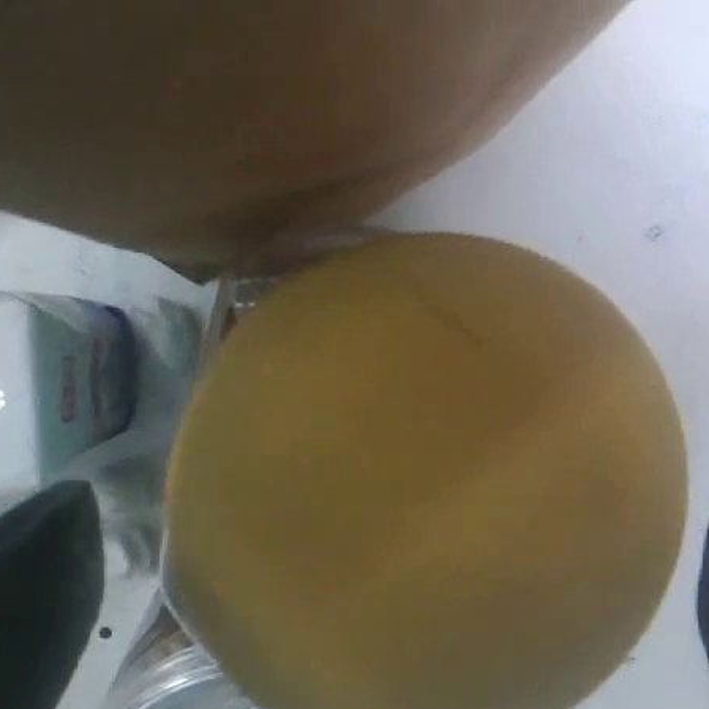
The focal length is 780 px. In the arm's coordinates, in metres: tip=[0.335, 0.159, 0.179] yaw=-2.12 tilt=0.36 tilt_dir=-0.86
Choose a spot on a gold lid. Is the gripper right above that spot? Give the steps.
Gold lid: pixel (428, 411)
Spot straight below the gripper: (399, 536)
Gap right in the picture: about 0.005 m
Gap up in the picture: about 0.021 m
Picture right, in the arm's axes = (cos(yaw), sin(yaw)) = (cos(-2.12), sin(-2.12)) = (-0.522, -0.853)
Picture up, in the arm's axes = (-sin(yaw), cos(yaw)) = (0.853, -0.522)
Move = gap right * picture right + gap up * picture up = 0.005 * (-0.522, -0.853) + 0.021 * (0.853, -0.522) = (0.015, -0.015) m
New position = tip + move = (0.335, 0.159) + (0.015, -0.015) = (0.350, 0.144) m
Distance to move = sqrt(0.015^2 + (-0.015)^2) = 0.021 m
Lined up (within 0.02 m)? 0.021 >= 0.02, so no
